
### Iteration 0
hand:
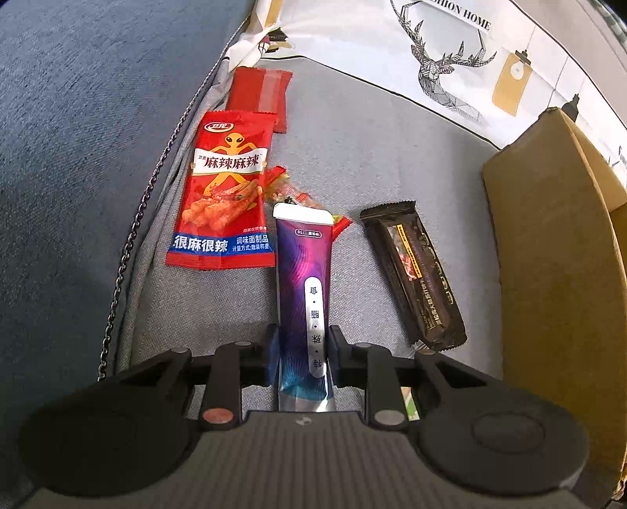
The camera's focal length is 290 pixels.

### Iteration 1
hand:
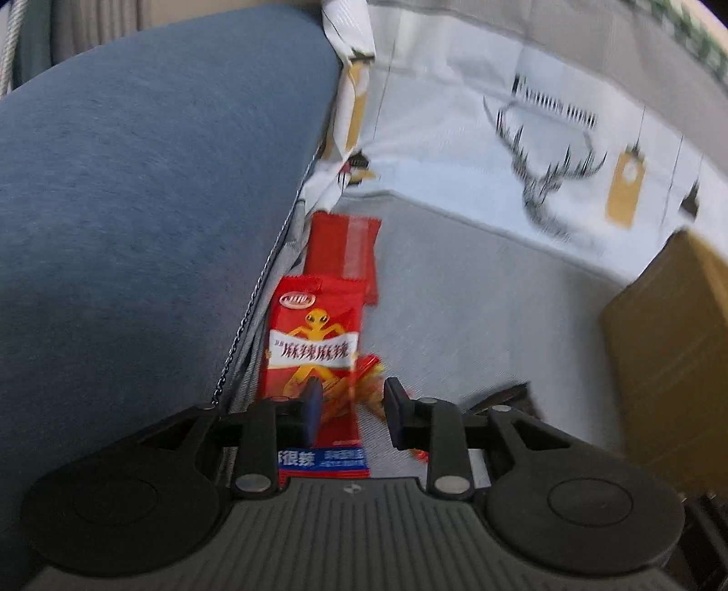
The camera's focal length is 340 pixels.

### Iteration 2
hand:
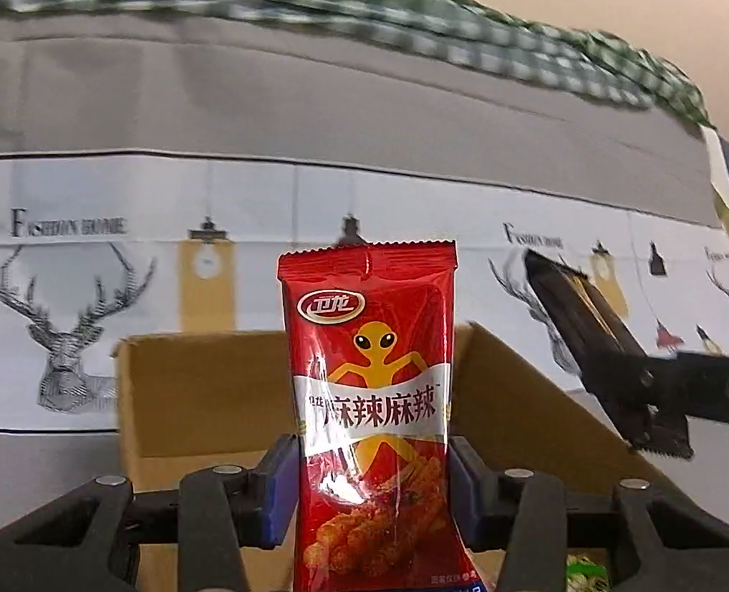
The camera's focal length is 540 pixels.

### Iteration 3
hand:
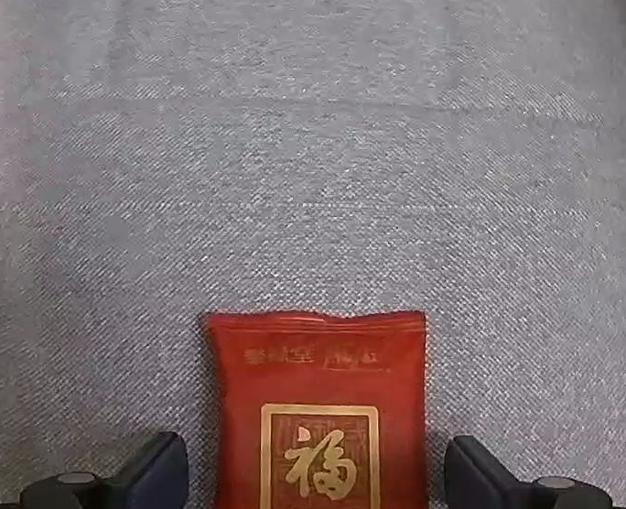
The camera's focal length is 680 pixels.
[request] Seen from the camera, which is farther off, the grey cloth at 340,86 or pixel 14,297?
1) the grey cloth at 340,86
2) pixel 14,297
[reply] 1) the grey cloth at 340,86
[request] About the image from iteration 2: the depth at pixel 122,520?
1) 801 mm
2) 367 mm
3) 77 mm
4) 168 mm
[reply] 3) 77 mm
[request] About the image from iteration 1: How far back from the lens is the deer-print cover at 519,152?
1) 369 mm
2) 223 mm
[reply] 1) 369 mm
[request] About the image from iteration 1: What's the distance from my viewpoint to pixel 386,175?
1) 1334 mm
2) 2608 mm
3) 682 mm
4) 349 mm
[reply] 4) 349 mm
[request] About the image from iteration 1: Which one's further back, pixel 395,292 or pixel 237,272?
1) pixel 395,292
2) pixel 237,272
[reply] 1) pixel 395,292
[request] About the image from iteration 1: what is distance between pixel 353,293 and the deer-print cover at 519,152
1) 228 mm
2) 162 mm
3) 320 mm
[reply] 3) 320 mm
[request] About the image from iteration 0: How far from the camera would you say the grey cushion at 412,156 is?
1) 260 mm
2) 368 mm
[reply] 1) 260 mm
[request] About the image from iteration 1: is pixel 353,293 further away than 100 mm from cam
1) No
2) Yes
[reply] 2) Yes
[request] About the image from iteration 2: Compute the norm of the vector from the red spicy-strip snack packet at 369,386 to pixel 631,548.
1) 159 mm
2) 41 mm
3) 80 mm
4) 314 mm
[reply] 3) 80 mm
